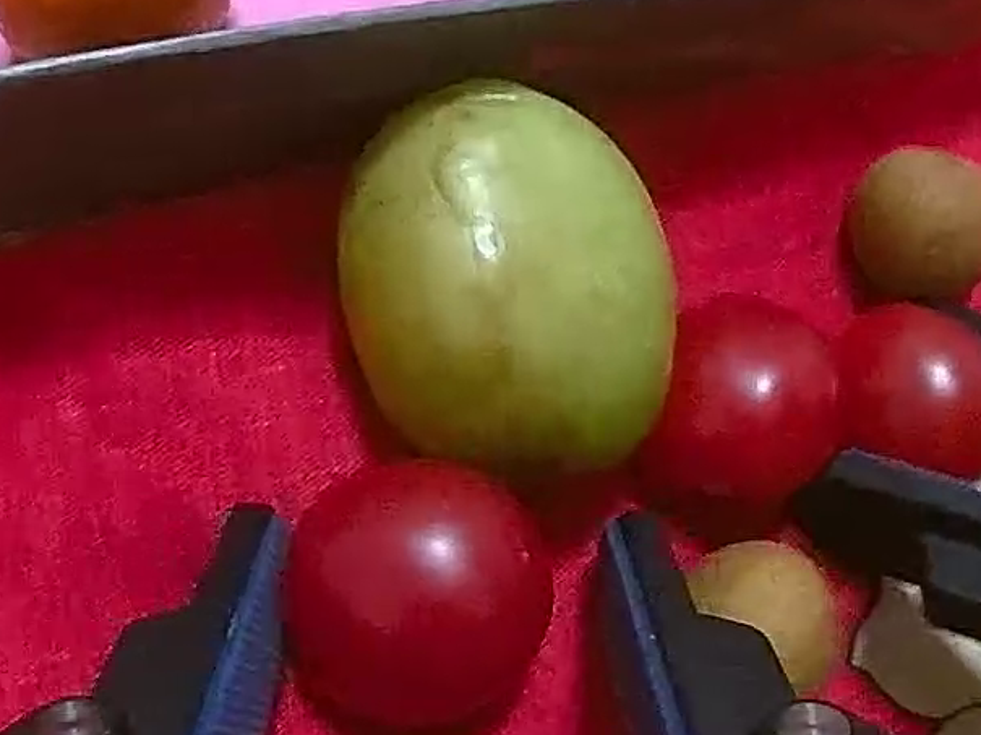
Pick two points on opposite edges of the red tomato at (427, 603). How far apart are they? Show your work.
Physical span ~ 2.9 cm
Opposite edges: (287, 603), (553, 603)
Span in pixels = 553 - 287 = 266 px
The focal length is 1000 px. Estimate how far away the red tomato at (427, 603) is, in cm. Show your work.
Depth = focal length * physical span / span in pixels = 1000 * 2.9 / 266 = 10.9 cm
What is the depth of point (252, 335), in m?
0.124
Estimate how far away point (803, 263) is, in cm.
15.0
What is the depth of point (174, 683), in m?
0.084
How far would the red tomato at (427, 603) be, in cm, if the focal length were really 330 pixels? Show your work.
Depth = focal length * physical span / span in pixels = 330 * 2.9 / 266 = 3.6 cm
